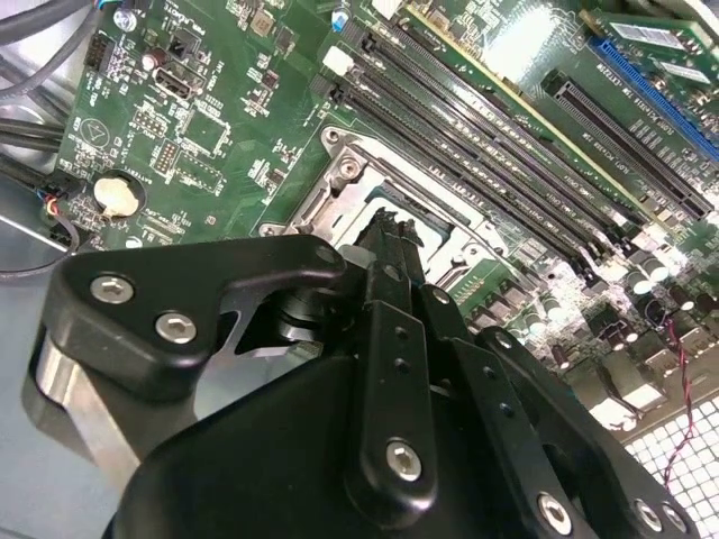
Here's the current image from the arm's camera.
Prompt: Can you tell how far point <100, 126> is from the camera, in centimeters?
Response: 18.8

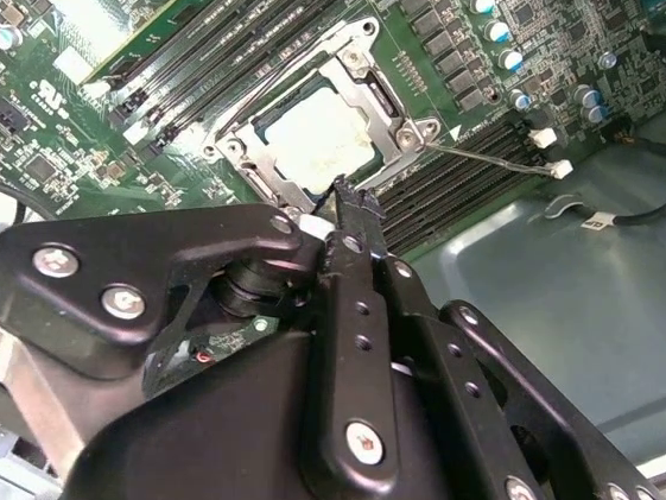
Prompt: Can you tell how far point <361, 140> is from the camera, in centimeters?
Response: 22.4

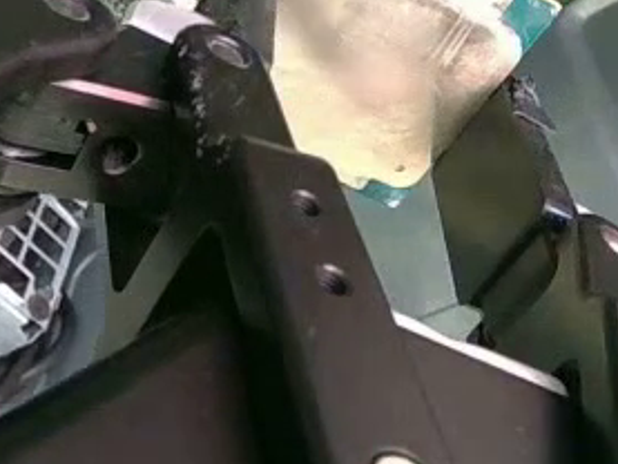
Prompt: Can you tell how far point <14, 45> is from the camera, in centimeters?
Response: 9.1

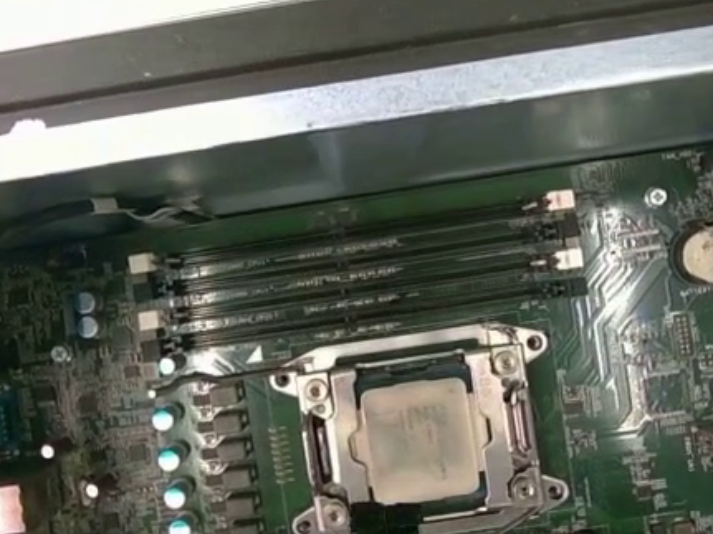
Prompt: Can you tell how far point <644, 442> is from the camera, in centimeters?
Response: 24.2

